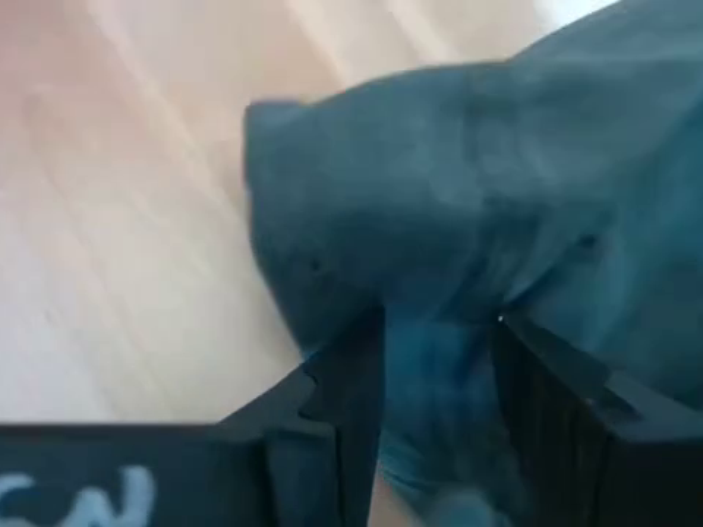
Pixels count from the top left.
The distance between the lens and pixel (106, 419) is 11 cm.
Pixel (434, 340) lies at roughly 10 cm from the camera.
The range from the camera to pixel (213, 315) is 12 cm.
The estimated depth of pixel (399, 267) from the camera is 10 cm.
